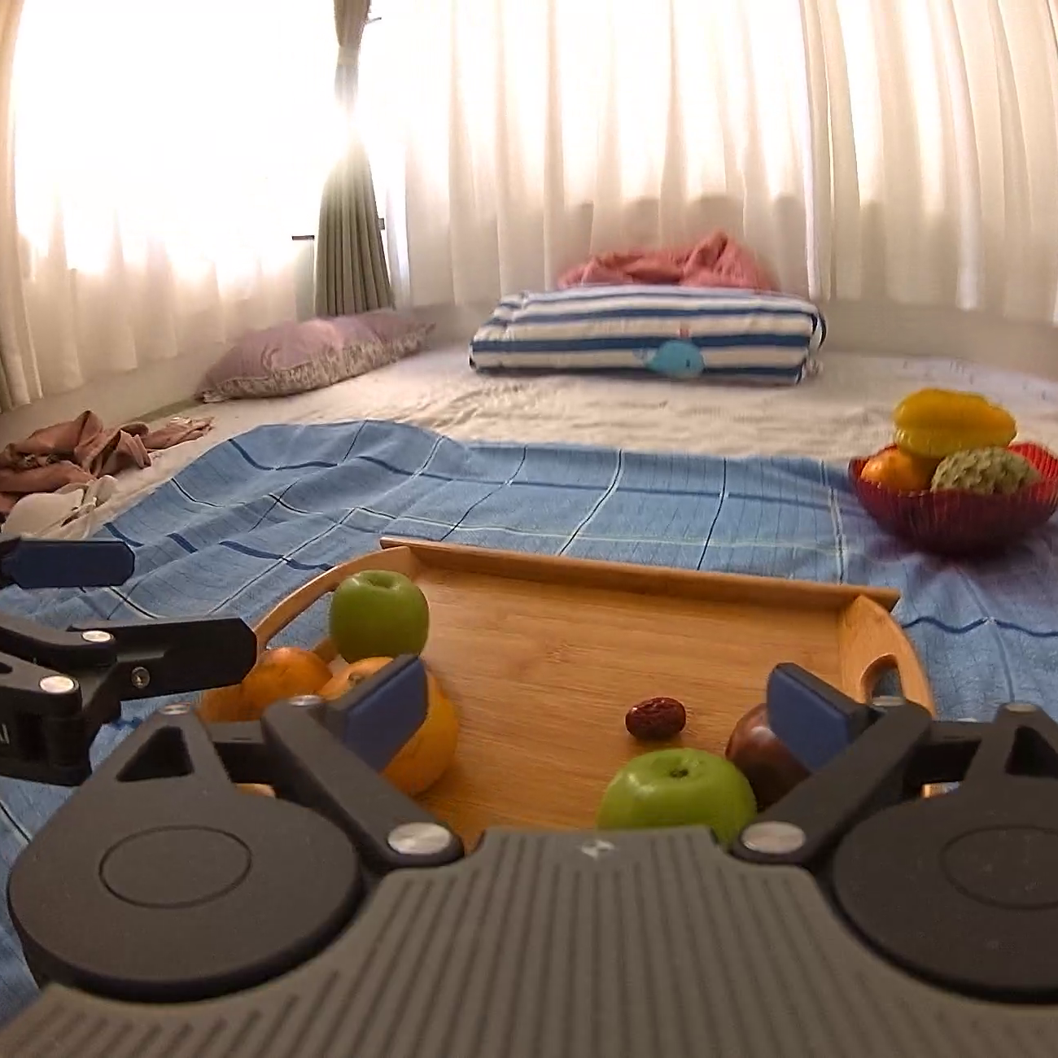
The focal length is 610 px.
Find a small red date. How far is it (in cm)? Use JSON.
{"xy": [656, 719], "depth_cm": 27.4}
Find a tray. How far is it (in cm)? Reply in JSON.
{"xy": [607, 644], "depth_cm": 35.4}
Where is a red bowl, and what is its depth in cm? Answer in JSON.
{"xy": [961, 509], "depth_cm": 41.3}
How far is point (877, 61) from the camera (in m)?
1.134
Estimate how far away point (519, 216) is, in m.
1.589
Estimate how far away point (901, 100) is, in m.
1.169
